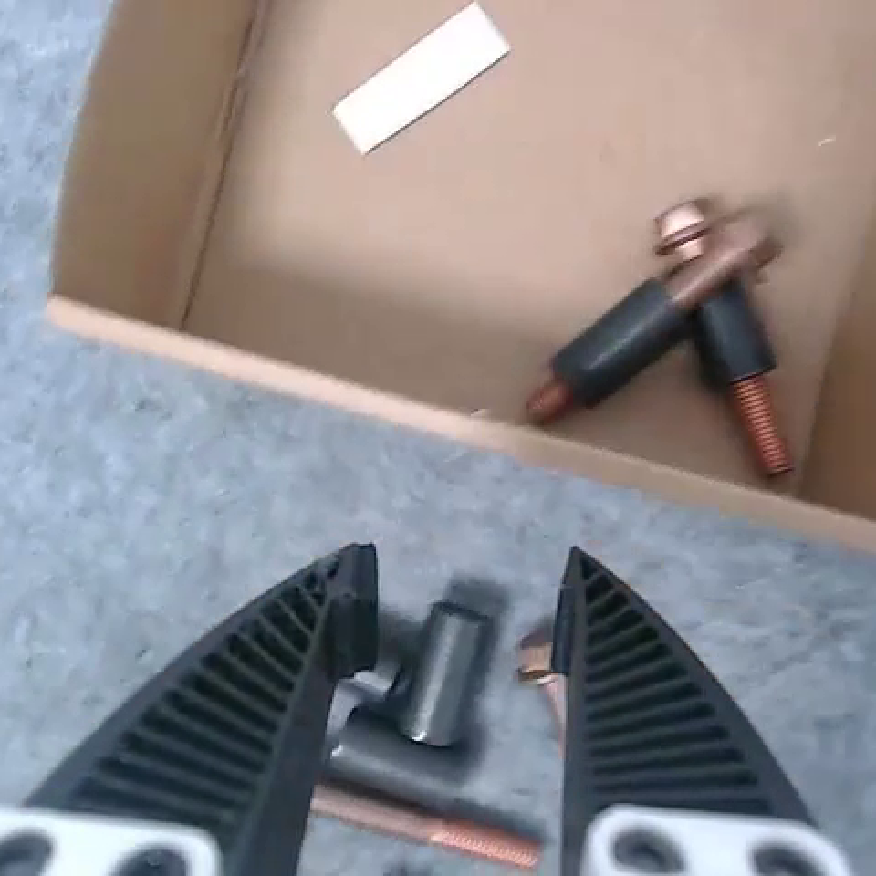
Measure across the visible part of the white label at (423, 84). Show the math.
Physical size ≈ 1.9 cm
Edge pixels: (401, 54), (438, 104)
Size in pixels = √((438 - 401)² + (104 - 54)²) = 62 px
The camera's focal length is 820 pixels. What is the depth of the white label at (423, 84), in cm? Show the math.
Distance from the camera = focal length · physical size / size in pixels = 820 · 1.9 / 62 = 25.1 cm
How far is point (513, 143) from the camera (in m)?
0.24
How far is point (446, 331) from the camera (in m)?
0.24
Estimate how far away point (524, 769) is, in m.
0.23
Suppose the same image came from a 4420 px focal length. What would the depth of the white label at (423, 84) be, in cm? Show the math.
Distance from the camera = focal length · physical size / size in pixels = 4420 · 1.9 / 62 = 135.5 cm
